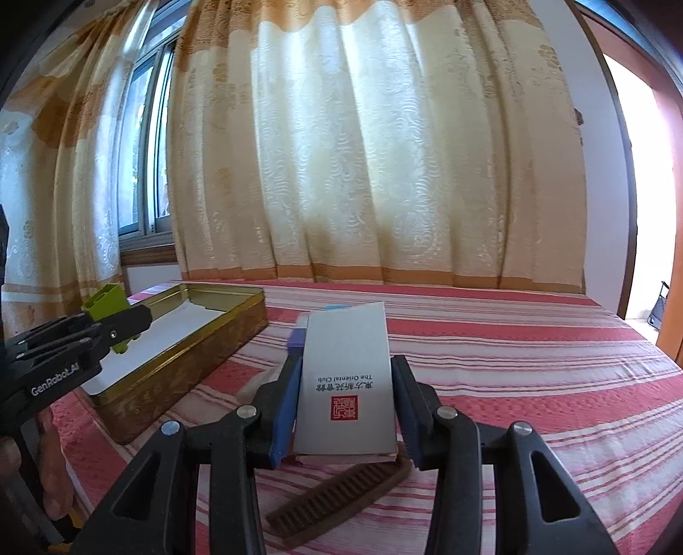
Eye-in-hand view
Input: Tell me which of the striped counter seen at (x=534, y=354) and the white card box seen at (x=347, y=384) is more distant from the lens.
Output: the striped counter
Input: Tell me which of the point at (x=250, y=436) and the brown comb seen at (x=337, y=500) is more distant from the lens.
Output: the brown comb seen at (x=337, y=500)
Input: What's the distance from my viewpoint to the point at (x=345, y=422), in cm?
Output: 9.2 cm
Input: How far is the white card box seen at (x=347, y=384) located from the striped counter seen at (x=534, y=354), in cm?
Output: 28.1 cm
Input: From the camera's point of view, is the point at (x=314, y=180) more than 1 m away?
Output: no
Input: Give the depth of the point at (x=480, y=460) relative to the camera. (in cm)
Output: 5.2 cm
